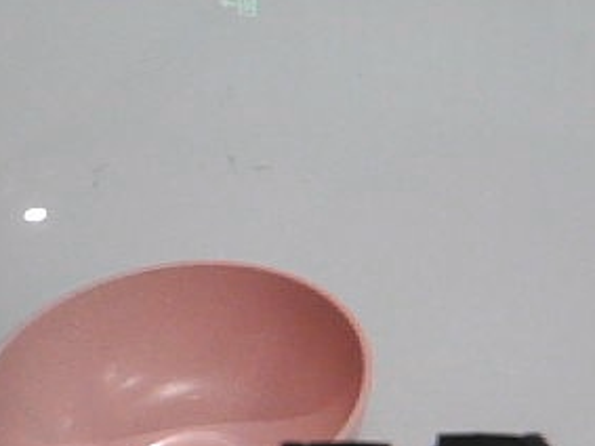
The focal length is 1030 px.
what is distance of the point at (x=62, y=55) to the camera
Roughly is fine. Measured from the camera, the point at (x=62, y=55) is 29in away.
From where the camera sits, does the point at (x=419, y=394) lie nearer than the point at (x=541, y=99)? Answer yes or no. Yes.
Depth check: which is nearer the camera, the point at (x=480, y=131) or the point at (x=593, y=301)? In this photo, of the point at (x=480, y=131) and the point at (x=593, y=301), the one closer to the camera is the point at (x=593, y=301).
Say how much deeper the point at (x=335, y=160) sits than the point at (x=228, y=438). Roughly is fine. Relative to the camera, the point at (x=335, y=160) is deeper than the point at (x=228, y=438) by 8in.
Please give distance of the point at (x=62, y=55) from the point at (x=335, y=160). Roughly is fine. The direct distance between the point at (x=62, y=55) and the point at (x=335, y=160) works out to 10in.
